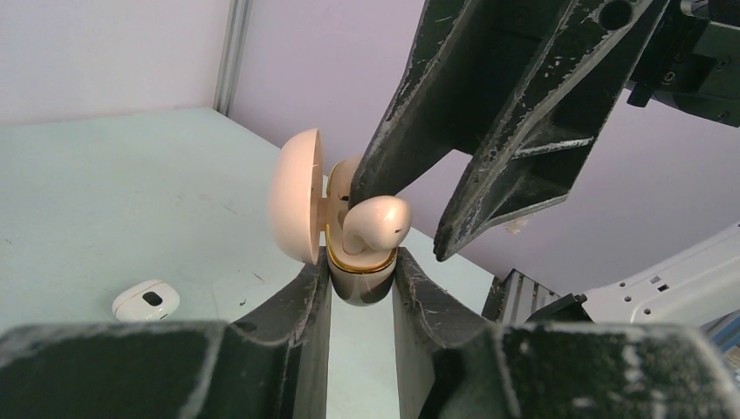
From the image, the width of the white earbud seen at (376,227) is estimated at 1.9 centimeters.
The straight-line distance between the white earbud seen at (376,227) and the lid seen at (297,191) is 2.6 centimeters.
